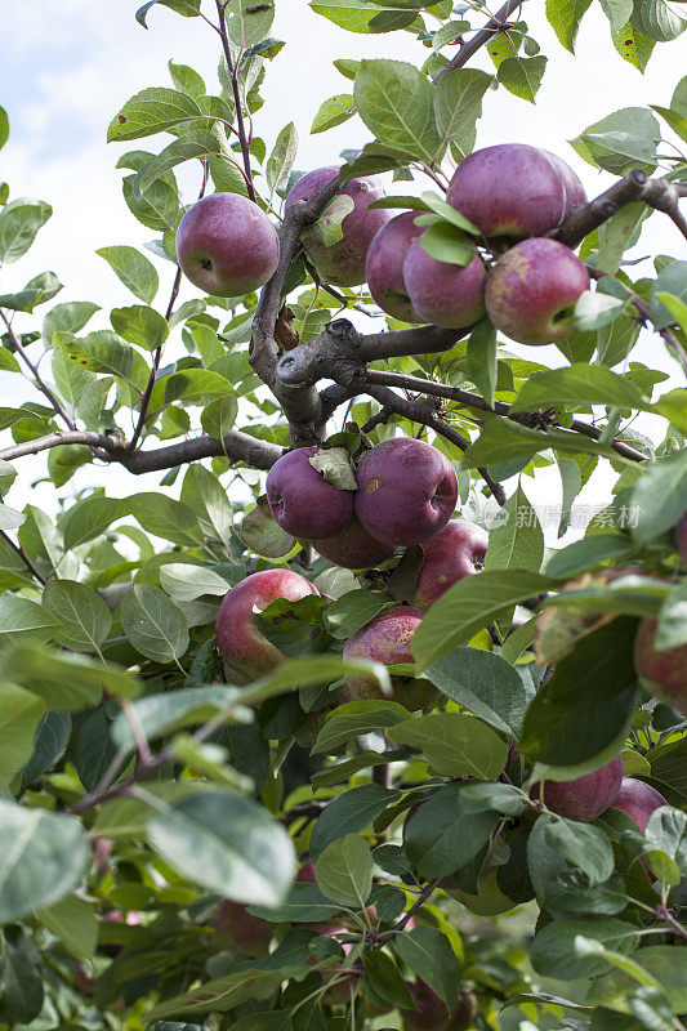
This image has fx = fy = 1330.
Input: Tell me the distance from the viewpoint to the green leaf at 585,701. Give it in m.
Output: 0.642 m
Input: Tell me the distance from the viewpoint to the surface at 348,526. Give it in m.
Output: 0.946 m
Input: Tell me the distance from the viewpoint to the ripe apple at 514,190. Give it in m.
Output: 0.742 m
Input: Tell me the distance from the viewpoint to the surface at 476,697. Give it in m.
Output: 0.786 m
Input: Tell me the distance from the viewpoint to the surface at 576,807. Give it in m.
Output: 0.794 m
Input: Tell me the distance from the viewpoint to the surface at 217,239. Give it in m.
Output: 0.936 m
